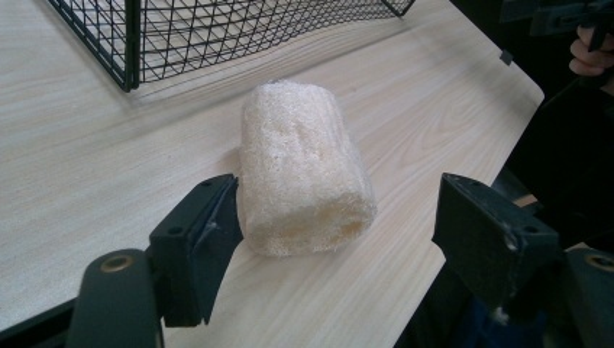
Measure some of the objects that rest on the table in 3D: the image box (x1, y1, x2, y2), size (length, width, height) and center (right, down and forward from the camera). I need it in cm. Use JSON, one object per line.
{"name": "beige loofah sponge", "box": [237, 81, 377, 257], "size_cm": [7.7, 5.6, 6.6], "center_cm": [-0.8, -0.2, 16.5]}

